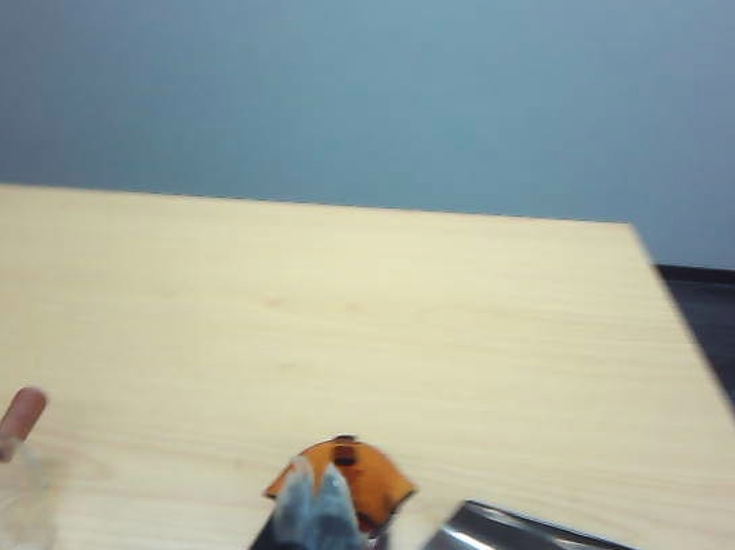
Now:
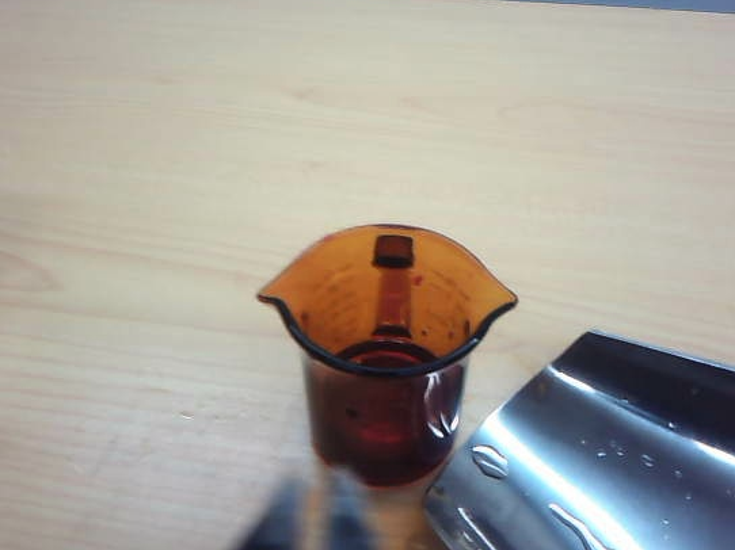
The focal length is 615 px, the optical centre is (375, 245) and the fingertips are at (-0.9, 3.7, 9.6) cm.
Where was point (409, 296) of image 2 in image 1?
[355, 486]
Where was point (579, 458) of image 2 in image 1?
out of view
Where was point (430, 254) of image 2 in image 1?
[366, 458]
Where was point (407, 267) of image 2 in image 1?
[353, 466]
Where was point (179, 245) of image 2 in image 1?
[194, 438]
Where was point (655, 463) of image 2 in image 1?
out of view
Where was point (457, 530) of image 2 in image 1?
out of view
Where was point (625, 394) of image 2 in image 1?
[491, 544]
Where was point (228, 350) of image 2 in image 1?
[236, 520]
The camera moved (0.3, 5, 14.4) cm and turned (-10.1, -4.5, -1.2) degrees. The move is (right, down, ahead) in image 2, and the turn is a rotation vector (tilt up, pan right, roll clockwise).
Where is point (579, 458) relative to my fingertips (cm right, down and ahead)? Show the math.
Same point in image 1: out of view, so can't triangulate
Estimated depth ≈ 18.7 cm
Right of the camera = (x − centre x) × depth ÷ focal length = (579 − 375) × 18.7 ÷ 615 = 6.2 cm
Down from the camera = (y − centre y) × depth ÷ focal length = (458 − 245) × 18.7 ÷ 615 = 6.5 cm
From the fingertips = (right, down, depth) − fingertips = (6.2, 6.5, 18.7) − (-0.9, 3.7, 9.6) = (7.1, 2.8, 9.1) cm
Between the fingers? no
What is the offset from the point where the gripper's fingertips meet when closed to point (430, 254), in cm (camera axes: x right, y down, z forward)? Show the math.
Same point in image 1: (366, 458)
Lens distortion: small
Without the rotation = (366, 458) rotated by (10.1, 4.5, 1.2) degrees = (411, 343)
Shift in y = 343 − 254 = 89 px
Pixels from centre = 343 − 245 = 98 px
Depth = (focal length × move down − pixels from centre × move ahead) ÷ shift = (615 × 5 − 98 × 14.4) ÷ 89 = (3075 − 1411.2) ÷ 89 = 1663.8 ÷ 89 = 18.7 cm
Right of the camera = (x − centre x) × depth ÷ focal length = (430 − 375) × 18.7 ÷ 615 = 1.7 cm
Down from the camera = (y − centre y) × depth ÷ focal length = (254 − 245) × 18.7 ÷ 615 = 0.3 cm
From the fingertips = (right, down, depth) − fingertips = (1.7, 0.3, 18.7) − (-0.9, 3.7, 9.6) = (2.6, -3.4, 9.1) cm
Between the fingers? no
